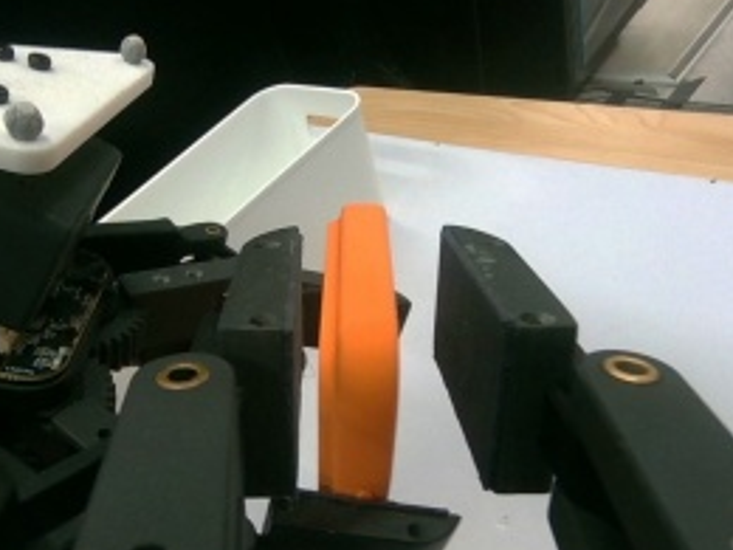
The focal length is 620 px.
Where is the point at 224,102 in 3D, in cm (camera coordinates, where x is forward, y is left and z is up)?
(123.3, 28.9, 34.8)

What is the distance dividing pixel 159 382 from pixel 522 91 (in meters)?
1.78

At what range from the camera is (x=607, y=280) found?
353 mm

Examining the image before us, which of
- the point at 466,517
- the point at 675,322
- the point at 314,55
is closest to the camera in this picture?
the point at 466,517

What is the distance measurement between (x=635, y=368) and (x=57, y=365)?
111 millimetres

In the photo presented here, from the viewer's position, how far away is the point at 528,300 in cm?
8.5

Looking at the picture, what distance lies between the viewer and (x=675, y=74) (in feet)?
5.91

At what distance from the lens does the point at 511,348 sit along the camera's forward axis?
79 mm

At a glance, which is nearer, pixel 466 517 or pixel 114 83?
pixel 114 83

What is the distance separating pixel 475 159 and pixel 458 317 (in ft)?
1.30

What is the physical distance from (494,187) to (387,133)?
0.17m

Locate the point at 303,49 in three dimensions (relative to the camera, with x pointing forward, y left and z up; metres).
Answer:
(1.402, 0.146, 0.513)

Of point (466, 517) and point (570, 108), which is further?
point (570, 108)

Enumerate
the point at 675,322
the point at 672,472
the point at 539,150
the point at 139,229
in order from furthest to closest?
the point at 539,150
the point at 675,322
the point at 139,229
the point at 672,472

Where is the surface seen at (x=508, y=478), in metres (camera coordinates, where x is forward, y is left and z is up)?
(0.086, -0.020, -0.028)

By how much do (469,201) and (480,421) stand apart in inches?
14.36

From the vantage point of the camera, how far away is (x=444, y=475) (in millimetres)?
293

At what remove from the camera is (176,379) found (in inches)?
2.84

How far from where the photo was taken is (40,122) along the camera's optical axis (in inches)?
4.09

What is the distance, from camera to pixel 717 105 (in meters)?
1.64

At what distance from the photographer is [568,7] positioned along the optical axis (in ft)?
5.03

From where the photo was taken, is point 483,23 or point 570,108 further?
point 483,23
